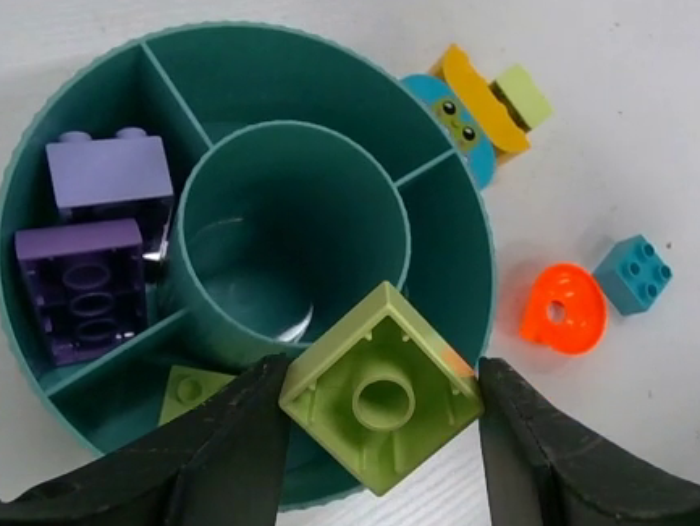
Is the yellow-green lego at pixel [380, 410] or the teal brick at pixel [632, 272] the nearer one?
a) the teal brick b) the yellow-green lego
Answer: b) the yellow-green lego
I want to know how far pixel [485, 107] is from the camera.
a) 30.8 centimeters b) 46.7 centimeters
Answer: a) 30.8 centimeters
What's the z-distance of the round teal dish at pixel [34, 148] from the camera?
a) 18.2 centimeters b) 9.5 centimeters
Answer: a) 18.2 centimeters
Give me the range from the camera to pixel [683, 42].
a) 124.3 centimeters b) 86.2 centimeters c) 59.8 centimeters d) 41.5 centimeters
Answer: d) 41.5 centimeters
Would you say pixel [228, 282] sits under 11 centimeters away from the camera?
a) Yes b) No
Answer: b) No
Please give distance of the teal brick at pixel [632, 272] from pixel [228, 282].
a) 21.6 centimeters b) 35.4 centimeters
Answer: a) 21.6 centimeters
